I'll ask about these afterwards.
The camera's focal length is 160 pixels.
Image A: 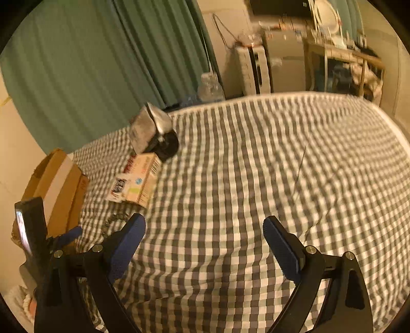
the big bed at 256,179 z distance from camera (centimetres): 22.4
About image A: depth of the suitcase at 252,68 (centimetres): 116.7
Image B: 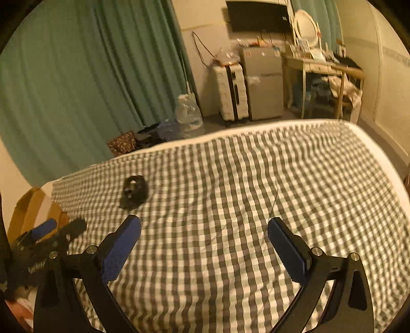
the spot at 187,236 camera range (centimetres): 23.5
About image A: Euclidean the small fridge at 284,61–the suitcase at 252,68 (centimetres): 32.7
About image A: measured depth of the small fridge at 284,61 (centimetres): 103.9
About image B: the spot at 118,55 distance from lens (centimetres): 125.6
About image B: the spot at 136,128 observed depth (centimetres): 187.6
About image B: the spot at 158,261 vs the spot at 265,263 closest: spot at 265,263
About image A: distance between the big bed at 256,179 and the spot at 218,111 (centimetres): 18.8
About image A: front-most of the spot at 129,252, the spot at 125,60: spot at 129,252
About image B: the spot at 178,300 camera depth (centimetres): 16.6
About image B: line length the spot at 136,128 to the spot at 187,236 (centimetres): 197.3
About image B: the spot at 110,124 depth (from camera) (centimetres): 139.3
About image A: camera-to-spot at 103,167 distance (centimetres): 36.8
